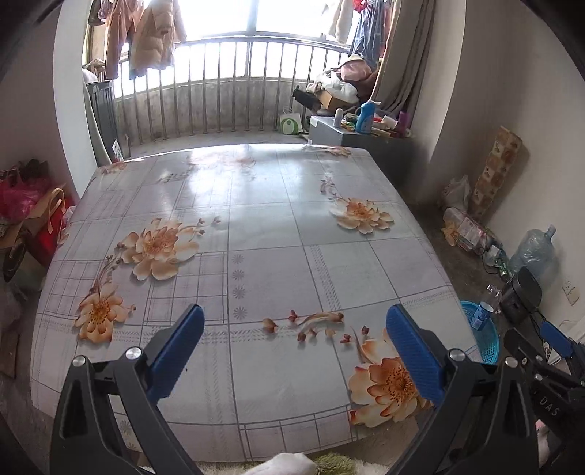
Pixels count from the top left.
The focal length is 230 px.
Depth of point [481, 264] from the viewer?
Approx. 101.7 cm.

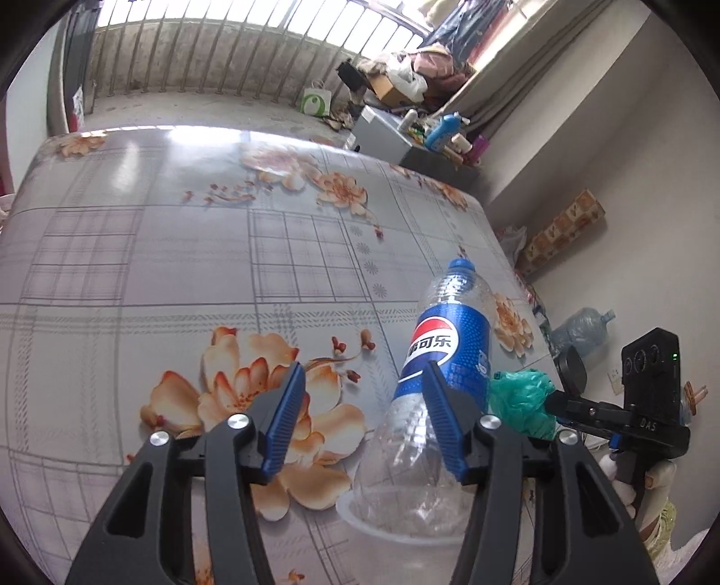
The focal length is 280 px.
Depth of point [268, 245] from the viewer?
Approx. 21.9 cm.

